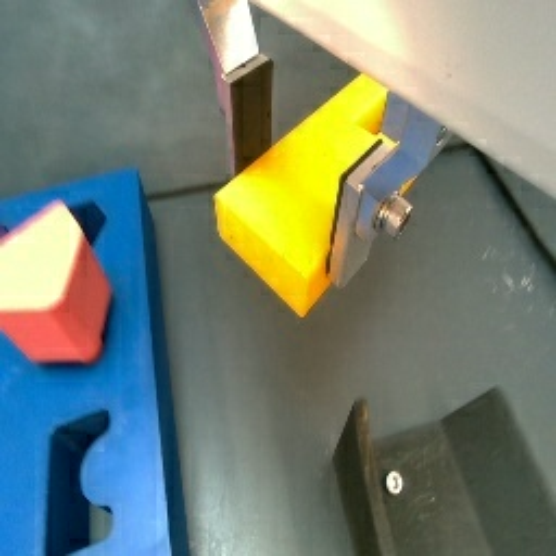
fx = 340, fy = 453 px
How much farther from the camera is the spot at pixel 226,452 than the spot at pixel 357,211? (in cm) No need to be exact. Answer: 12 centimetres
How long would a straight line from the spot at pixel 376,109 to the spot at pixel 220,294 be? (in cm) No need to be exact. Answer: 16 centimetres
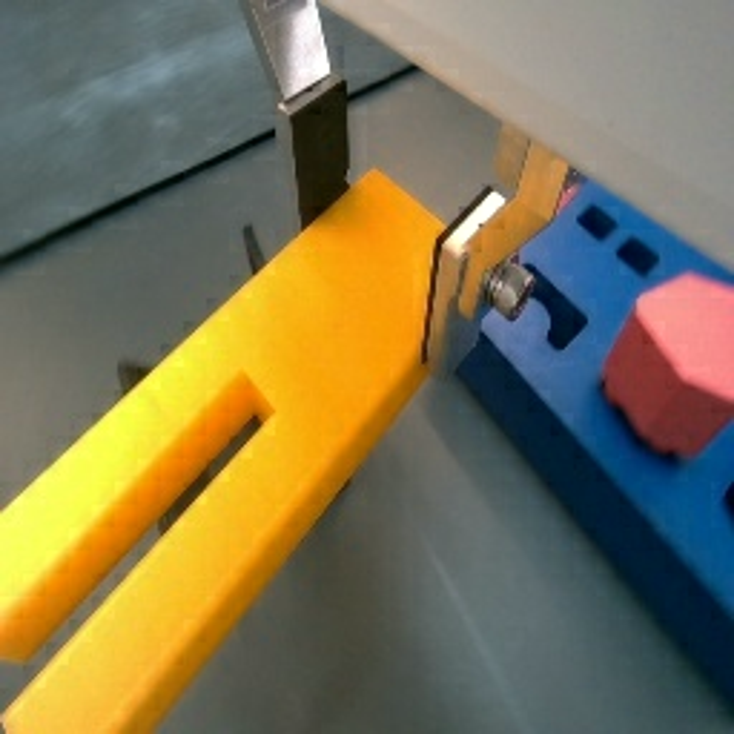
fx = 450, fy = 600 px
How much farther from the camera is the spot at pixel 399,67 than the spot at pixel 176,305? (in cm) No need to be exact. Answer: 13 centimetres
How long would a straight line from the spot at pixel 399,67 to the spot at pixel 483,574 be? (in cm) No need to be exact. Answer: 41 centimetres
